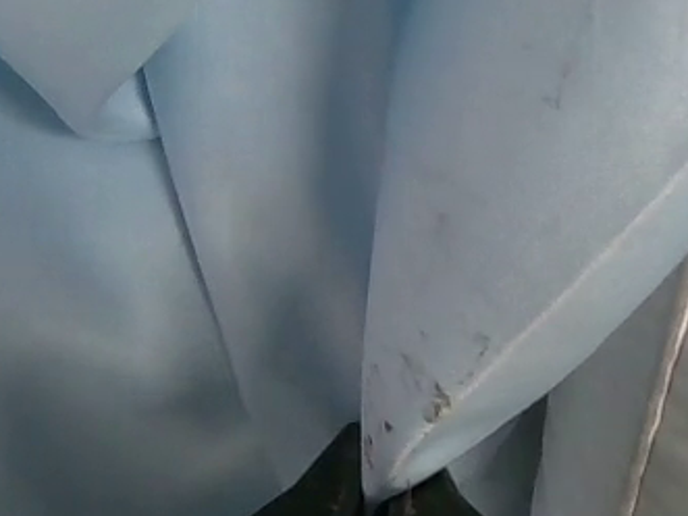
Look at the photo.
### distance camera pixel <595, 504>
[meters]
0.138 m

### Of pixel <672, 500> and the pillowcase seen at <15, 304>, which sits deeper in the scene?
The pillowcase seen at <15, 304>

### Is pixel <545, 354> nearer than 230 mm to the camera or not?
Yes

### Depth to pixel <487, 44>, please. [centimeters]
9.8 cm

